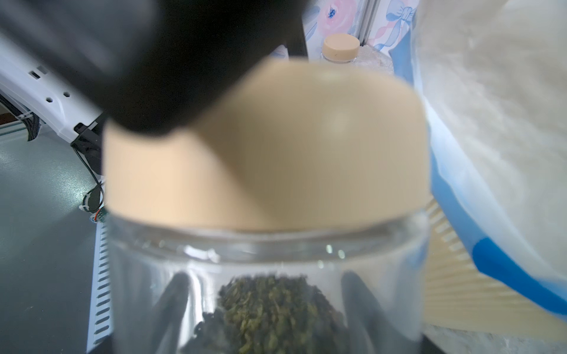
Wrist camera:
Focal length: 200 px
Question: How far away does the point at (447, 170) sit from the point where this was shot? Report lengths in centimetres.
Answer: 9.9 cm

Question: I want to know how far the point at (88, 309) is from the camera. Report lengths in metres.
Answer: 0.285 m

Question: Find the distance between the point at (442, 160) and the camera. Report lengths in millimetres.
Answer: 101 mm

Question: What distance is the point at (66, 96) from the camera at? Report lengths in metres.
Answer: 0.259 m

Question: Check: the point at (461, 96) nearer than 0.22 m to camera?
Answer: yep

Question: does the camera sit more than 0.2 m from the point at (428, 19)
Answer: nope

